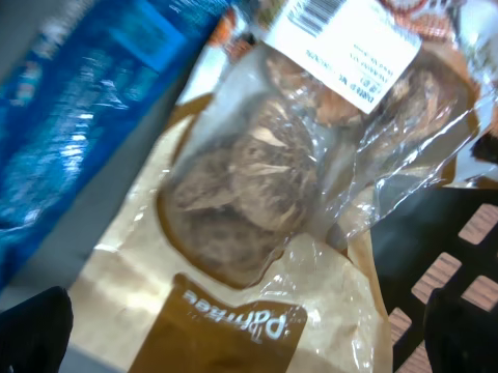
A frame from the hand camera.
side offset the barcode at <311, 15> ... Right: 25 mm.
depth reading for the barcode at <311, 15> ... 121 mm.
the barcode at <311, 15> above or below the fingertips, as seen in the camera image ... Above.
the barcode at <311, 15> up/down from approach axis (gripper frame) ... Up: 75 mm.
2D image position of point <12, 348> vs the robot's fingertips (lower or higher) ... Lower.
